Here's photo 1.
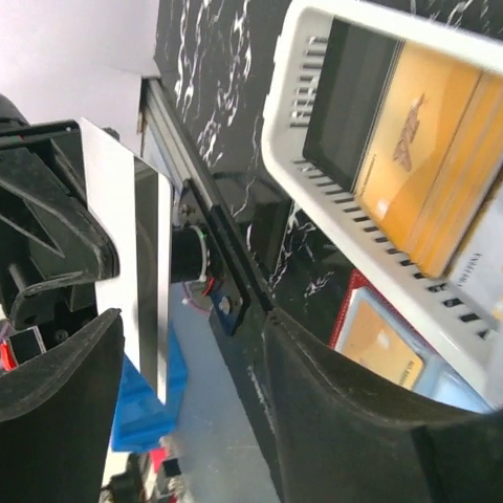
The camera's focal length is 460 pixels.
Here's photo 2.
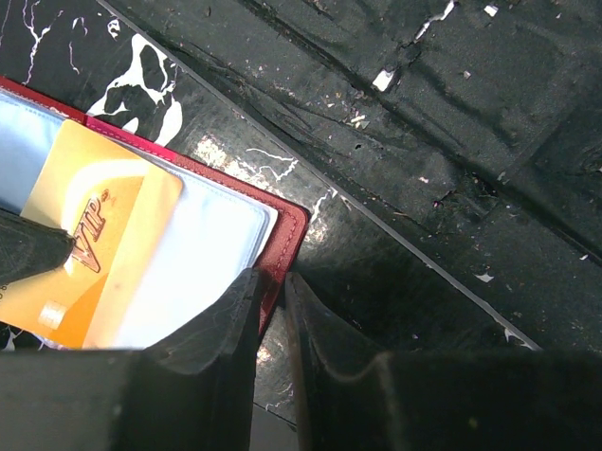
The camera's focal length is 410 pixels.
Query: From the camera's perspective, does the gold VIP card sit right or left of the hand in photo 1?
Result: Right
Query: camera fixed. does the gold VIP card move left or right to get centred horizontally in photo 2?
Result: Right
